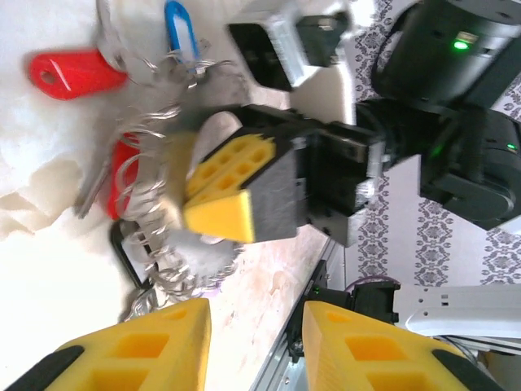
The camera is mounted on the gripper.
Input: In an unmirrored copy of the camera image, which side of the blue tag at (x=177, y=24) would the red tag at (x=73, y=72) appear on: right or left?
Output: Left
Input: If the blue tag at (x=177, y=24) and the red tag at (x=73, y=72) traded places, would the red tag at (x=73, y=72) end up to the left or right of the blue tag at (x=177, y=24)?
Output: Right
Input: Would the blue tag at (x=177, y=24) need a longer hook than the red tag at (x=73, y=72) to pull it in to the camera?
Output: Yes
